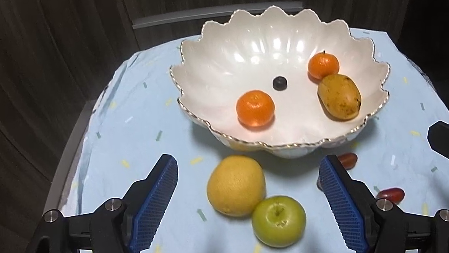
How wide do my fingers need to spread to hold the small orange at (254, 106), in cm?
4.5cm
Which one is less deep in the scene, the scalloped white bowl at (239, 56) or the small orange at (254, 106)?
the small orange
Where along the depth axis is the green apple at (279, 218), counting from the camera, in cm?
17.3cm
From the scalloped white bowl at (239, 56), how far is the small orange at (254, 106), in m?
0.137m
